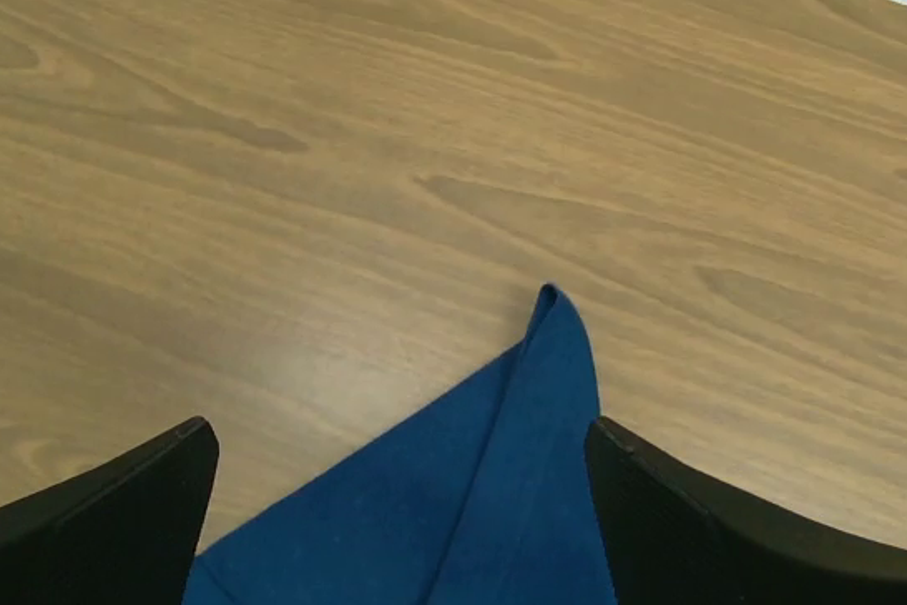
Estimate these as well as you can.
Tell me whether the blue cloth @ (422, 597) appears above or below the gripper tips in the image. Below
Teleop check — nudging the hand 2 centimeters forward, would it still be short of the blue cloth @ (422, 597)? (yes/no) No
